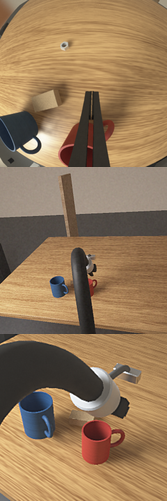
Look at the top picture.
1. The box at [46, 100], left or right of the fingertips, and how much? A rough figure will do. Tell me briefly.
Estimate: 9cm to the left.
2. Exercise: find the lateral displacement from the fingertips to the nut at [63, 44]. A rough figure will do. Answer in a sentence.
I'd say 7cm to the left.
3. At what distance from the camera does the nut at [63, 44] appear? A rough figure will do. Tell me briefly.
Approximately 17cm.
